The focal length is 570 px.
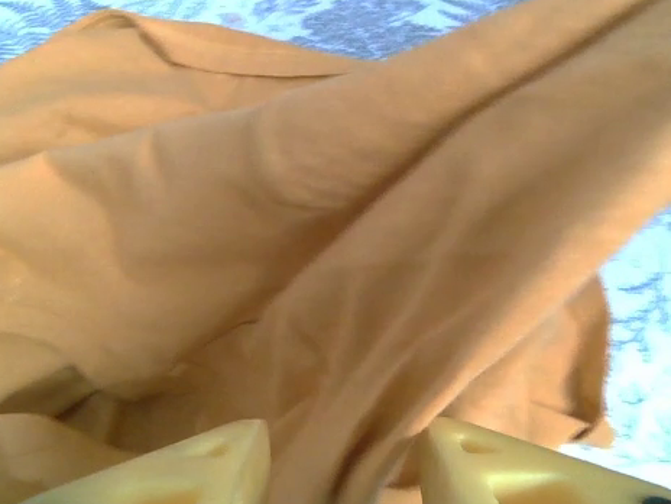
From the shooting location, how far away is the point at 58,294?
0.879 ft

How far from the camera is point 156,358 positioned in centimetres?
26.2

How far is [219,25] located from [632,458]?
378 millimetres

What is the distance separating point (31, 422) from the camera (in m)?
0.23

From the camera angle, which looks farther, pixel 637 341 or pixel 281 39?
pixel 281 39

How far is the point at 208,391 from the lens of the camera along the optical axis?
0.26 metres

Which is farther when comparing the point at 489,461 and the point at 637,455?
the point at 637,455

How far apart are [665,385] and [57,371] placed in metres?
0.31

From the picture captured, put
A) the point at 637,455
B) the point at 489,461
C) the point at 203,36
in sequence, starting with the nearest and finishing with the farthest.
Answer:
the point at 489,461 → the point at 637,455 → the point at 203,36

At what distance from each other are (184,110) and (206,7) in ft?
0.48

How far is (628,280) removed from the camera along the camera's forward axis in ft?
1.12

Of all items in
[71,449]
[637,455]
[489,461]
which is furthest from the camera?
[637,455]

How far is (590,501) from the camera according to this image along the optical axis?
6.5 centimetres

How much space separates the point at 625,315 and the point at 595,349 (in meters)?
0.05

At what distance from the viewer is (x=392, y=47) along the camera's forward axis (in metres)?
0.43

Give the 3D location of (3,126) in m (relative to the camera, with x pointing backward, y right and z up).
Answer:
(-0.306, -0.183, 0.069)

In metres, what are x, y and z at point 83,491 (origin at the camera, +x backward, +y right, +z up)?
(-0.069, -0.031, -0.029)

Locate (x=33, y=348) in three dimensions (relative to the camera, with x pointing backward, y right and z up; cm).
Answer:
(-26.0, -14.0, -4.4)

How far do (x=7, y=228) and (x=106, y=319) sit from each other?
0.201 feet

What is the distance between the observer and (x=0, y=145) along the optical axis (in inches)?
11.97

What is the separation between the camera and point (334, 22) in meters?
0.44

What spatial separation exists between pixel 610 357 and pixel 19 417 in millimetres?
295

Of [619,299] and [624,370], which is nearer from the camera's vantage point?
[624,370]
